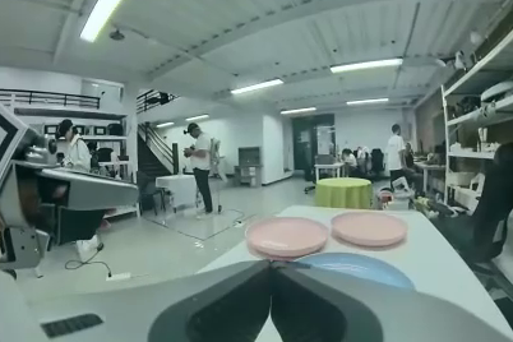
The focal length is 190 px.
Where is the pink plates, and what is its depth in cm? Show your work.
Position in the image: (289, 236)
Endpoints: (246, 238), (327, 238)
Span in pixels = 327 - 246 = 81 px
Real span ~ 24.4 cm
Distance = focal length * real span / span in pixels = 190 * 24.4 / 81 = 57.2 cm
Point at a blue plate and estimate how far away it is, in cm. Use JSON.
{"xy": [365, 268], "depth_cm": 35.6}
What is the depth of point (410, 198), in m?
2.123
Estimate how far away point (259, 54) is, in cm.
329.2
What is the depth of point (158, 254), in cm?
185.6
